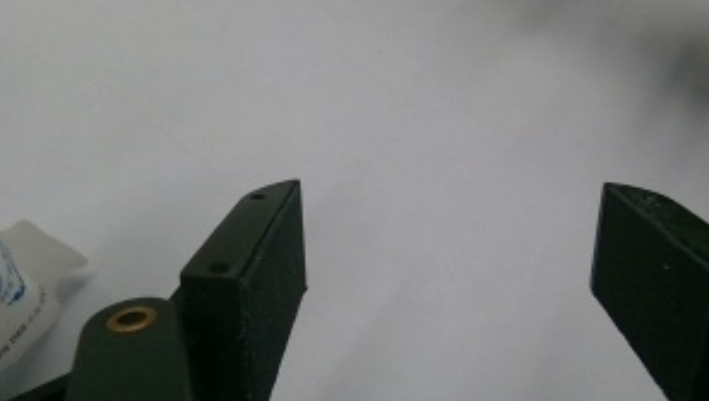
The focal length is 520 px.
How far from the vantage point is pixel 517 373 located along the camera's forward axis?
184 mm

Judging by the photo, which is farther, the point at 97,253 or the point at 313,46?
the point at 313,46

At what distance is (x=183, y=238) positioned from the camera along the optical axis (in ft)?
0.622

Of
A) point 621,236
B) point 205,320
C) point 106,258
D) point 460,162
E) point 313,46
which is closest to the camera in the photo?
point 205,320

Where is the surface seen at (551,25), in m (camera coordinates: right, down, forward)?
(0.118, -0.105, 0.304)

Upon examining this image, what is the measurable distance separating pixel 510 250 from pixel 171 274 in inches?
5.13

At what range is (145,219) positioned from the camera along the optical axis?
7.52 inches

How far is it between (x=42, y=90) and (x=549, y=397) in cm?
22.5

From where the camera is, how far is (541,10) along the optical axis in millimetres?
310

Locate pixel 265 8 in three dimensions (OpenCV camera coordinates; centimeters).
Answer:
(-4.3, -9.4, 26.3)

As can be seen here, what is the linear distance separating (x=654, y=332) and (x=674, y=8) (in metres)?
0.350

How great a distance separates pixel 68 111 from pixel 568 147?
22.0 cm

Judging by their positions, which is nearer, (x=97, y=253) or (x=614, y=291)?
(x=614, y=291)

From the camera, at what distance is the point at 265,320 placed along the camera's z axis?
0.079 meters

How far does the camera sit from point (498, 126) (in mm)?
250

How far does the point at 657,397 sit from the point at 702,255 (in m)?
0.149

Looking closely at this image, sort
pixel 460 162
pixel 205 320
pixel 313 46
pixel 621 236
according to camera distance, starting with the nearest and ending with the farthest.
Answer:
pixel 205 320
pixel 621 236
pixel 460 162
pixel 313 46

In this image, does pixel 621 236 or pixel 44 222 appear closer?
pixel 621 236

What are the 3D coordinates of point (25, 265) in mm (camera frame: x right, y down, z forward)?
(-89, 18, 148)

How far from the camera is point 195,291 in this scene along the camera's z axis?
0.233 feet

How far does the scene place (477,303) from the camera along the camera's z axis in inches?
7.73

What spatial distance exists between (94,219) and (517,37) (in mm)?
232

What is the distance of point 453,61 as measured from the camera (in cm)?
26.9
